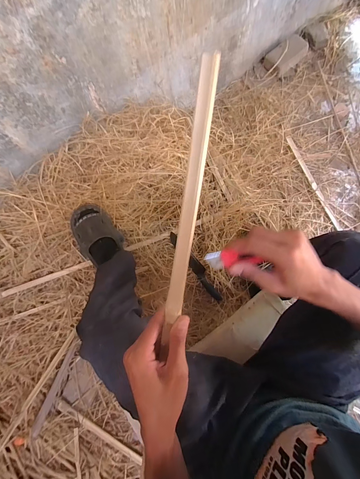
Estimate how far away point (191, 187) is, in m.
0.278
